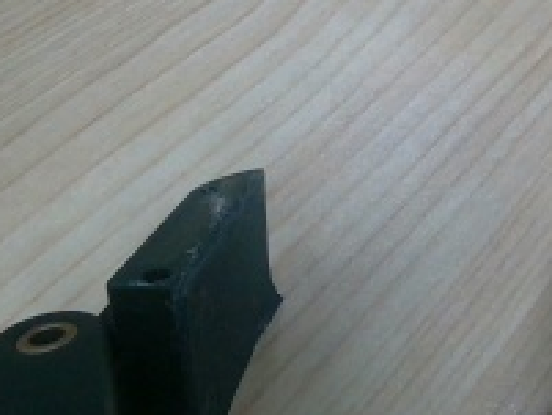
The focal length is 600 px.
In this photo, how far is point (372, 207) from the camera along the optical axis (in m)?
0.12

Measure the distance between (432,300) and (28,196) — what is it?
8.3 cm

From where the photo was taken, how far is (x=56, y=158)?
13.5 centimetres

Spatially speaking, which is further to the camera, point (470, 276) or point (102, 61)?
point (102, 61)

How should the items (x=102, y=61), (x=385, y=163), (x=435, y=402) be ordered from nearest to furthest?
(x=435, y=402), (x=385, y=163), (x=102, y=61)

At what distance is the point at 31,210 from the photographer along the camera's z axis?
0.13 meters

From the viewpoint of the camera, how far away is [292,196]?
0.398 ft

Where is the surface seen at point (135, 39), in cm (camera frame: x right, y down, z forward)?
(-3.1, -3.9, 14.6)

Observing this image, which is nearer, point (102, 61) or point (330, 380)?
point (330, 380)

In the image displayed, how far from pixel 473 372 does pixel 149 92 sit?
3.57 inches

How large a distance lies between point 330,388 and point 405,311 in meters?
0.02

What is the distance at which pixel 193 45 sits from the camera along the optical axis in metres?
0.14

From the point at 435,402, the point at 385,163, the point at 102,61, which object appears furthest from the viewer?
the point at 102,61

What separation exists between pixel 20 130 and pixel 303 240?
67mm

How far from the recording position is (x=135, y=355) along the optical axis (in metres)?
0.07

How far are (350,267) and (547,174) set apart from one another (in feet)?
0.15

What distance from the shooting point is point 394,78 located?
0.425 feet

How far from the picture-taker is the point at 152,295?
0.07 m

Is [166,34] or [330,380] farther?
[166,34]

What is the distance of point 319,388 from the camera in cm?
10.4

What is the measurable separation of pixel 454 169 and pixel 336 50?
4.0cm

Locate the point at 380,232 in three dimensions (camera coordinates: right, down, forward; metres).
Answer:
(0.020, 0.005, 0.115)

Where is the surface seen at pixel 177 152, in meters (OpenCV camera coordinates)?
(-0.020, -0.011, 0.131)
